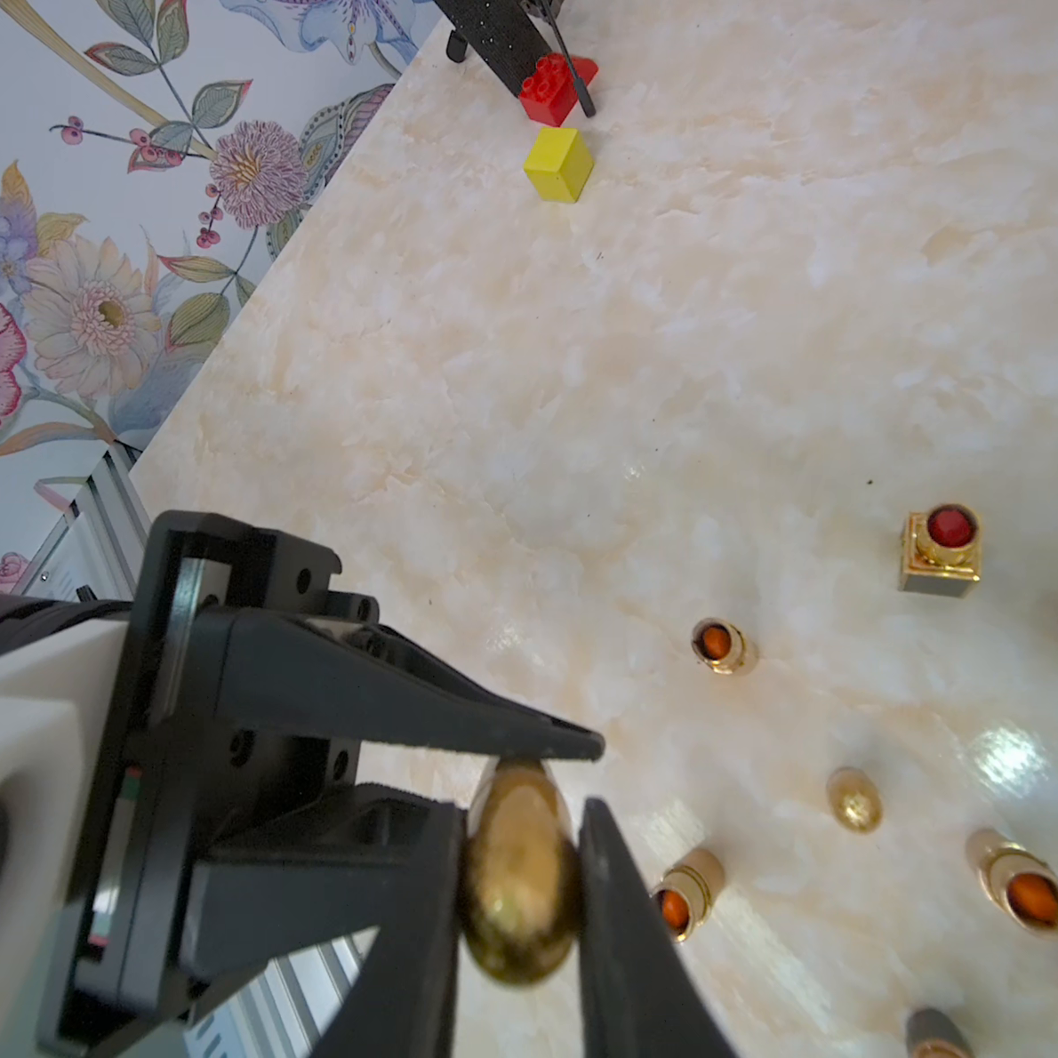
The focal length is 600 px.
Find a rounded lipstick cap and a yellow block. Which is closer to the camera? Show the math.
Rounded lipstick cap: at (522, 882), depth ≈ 7.5 cm
Yellow block: at (557, 162), depth ≈ 37.4 cm
Compare the depths: 7.5 < 37.4
Answer: rounded lipstick cap
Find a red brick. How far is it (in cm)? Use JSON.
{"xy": [553, 82], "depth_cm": 40.9}
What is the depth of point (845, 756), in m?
0.243
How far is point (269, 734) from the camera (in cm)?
13.3
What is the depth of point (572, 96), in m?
0.415
